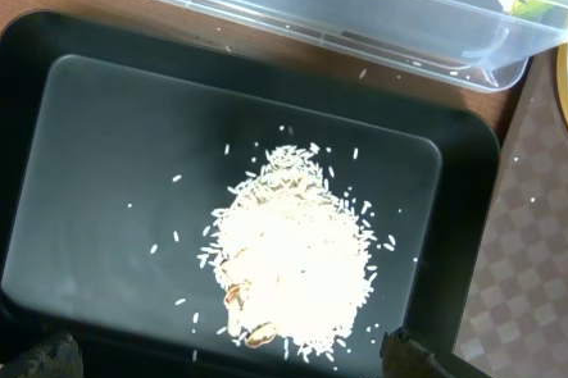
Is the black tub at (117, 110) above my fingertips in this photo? yes
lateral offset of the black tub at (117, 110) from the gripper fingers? left 66 mm
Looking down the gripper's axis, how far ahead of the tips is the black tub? approx. 181 mm
